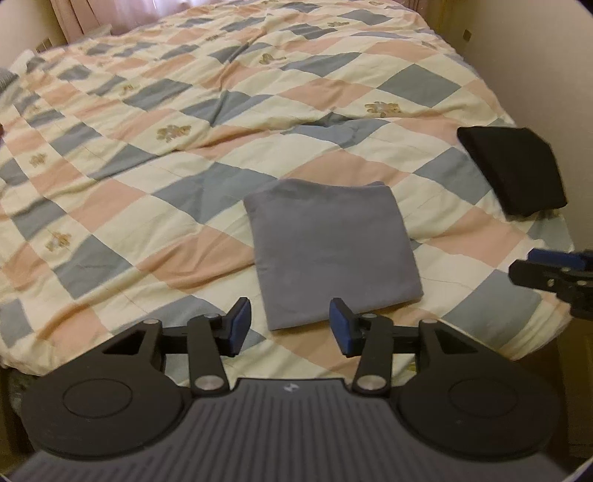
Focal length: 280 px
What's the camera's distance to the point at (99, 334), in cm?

33.7 centimeters

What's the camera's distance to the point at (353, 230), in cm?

38.9 centimeters

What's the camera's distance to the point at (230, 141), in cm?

53.5 centimeters

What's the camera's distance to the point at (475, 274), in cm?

36.8 centimeters

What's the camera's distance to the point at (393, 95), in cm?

56.3 centimeters

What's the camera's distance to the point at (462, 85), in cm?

54.8 centimeters

